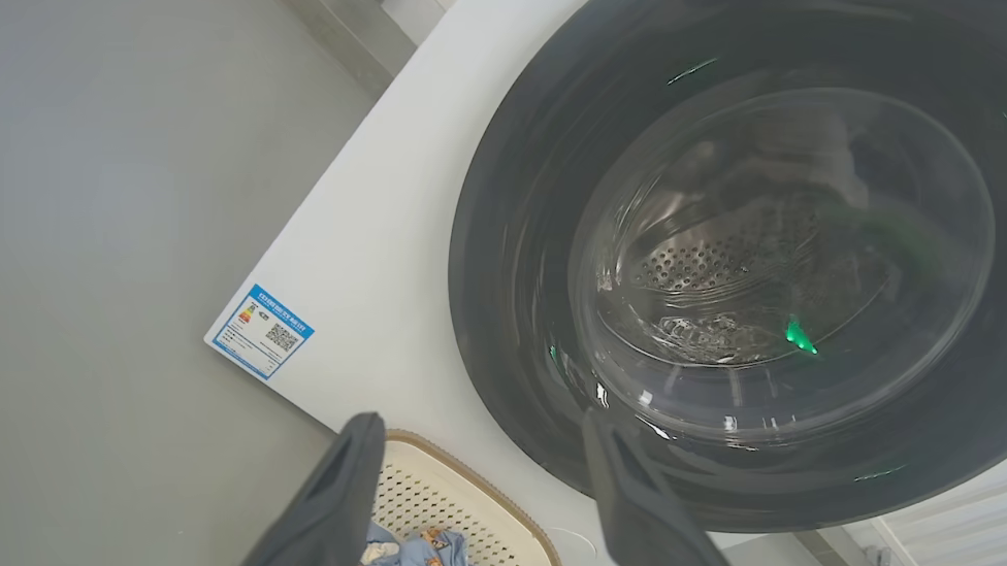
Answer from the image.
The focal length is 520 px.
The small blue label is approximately 67 mm in width.
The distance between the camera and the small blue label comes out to 500 mm.
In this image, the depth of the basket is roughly 544 mm.
